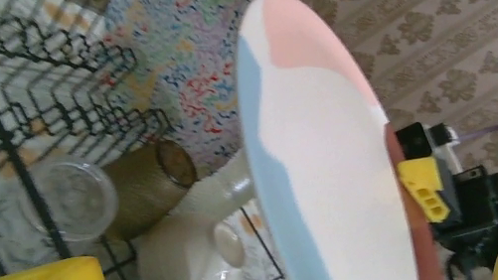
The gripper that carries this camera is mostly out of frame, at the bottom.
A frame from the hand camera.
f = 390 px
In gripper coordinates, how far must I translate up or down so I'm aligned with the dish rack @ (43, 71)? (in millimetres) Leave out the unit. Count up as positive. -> -53
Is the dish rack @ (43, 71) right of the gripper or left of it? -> left
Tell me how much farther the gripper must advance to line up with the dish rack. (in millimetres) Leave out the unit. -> 338
